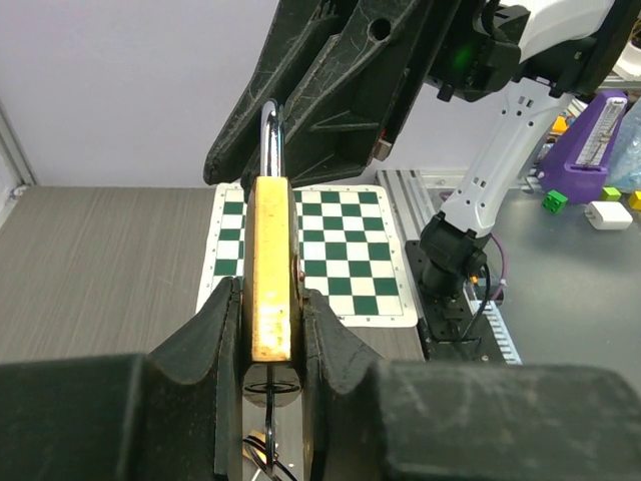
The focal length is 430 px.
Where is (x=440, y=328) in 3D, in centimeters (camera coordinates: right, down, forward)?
(17.4, 12.9, 65.2)

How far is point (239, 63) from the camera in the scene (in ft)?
2.411

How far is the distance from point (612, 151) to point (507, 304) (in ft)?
1.455

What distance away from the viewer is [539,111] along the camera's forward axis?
0.503m

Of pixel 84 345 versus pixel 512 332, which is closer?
pixel 84 345

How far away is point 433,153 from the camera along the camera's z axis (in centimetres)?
91.5

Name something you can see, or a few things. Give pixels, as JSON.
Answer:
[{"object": "key", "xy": [268, 441]}]

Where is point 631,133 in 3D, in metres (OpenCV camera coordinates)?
(0.599, -0.207, 0.881)

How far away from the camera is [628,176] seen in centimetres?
90.9

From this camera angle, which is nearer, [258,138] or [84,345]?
[258,138]

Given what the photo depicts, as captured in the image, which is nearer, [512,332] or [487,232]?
[487,232]

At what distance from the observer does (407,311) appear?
68.1cm

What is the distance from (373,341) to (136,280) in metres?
0.384

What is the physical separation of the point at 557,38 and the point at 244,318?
1.348 ft

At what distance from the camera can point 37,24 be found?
0.657 m

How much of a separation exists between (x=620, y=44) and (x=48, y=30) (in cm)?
78.2

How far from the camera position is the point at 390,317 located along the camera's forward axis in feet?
2.199

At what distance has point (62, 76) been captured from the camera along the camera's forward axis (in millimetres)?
719
